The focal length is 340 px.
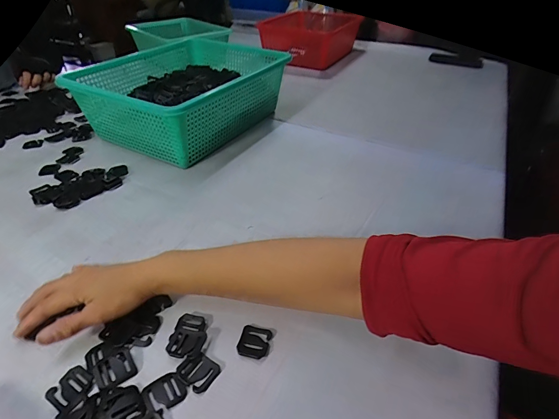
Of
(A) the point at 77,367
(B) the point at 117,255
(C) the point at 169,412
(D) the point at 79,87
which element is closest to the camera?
(C) the point at 169,412

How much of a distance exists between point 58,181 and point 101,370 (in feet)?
1.26

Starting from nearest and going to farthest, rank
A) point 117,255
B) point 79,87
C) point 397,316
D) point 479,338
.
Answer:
point 479,338 → point 397,316 → point 117,255 → point 79,87

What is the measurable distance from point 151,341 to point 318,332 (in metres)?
0.17

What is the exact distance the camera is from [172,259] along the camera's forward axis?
1.132 ft

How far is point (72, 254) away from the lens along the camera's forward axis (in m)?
0.45

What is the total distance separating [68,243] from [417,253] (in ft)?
1.44

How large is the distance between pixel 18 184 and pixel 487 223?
0.77 meters

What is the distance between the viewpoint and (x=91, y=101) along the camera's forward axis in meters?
0.60

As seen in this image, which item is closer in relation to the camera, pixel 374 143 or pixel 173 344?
pixel 173 344

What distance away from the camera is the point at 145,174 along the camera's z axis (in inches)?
23.33

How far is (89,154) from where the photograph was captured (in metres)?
0.65

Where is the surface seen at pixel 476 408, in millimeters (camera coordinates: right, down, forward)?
(170, 172, 292)

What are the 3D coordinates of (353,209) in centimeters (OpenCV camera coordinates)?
(12.2, 0.0, 56.0)

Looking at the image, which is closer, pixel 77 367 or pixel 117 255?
pixel 77 367

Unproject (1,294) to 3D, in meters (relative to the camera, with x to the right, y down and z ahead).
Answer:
(-0.325, 0.099, 0.395)

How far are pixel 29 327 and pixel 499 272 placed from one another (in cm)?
41.6

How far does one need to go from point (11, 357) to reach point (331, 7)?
1229 mm

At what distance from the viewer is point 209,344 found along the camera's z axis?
13.49 inches

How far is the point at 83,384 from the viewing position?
312mm

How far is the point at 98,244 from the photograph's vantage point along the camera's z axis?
1.500 ft

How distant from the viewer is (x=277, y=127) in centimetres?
74.1
